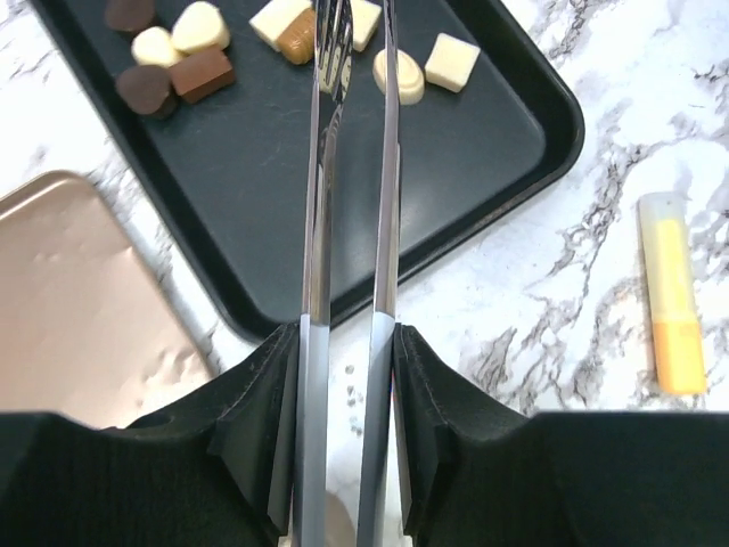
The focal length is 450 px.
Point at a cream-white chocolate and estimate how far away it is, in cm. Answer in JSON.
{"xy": [201, 29], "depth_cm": 27.6}
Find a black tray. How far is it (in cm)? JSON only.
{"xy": [221, 168], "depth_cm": 28.3}
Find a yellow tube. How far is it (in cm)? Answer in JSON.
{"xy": [677, 329], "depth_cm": 25.0}
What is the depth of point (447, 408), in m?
0.079
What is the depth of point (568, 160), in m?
0.257
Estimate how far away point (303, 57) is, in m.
0.282
